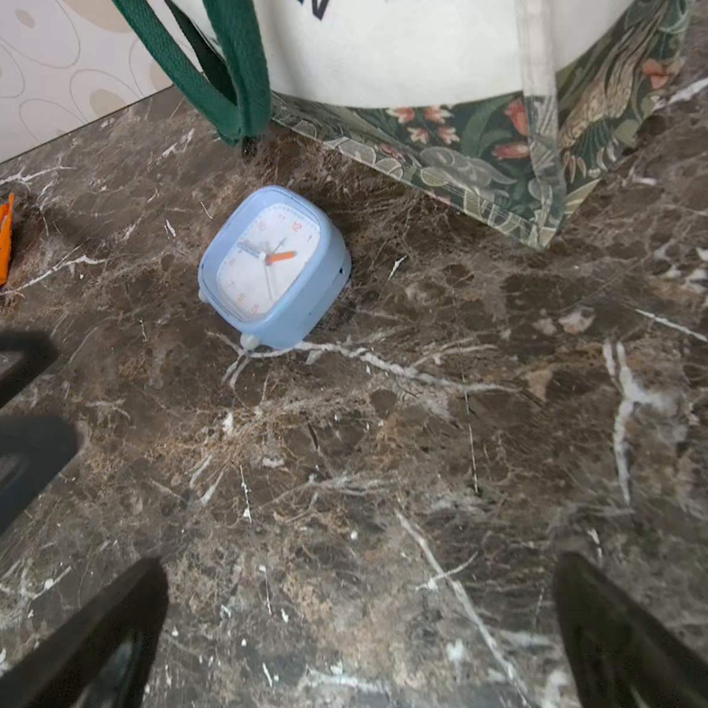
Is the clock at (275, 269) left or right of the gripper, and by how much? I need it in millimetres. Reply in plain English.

The off-center distance of the clock at (275, 269) from the gripper centerline is 56 millimetres left.

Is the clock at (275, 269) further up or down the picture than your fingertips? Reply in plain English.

In the picture, the clock at (275, 269) appears further up.

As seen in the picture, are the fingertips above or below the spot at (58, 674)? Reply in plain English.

The fingertips appear above the spot at (58, 674) in the picture.

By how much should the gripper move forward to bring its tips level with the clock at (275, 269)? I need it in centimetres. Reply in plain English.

Projected onto the approach axis, the distance from the fingertips to the clock at (275, 269) comes to 19.2 centimetres.

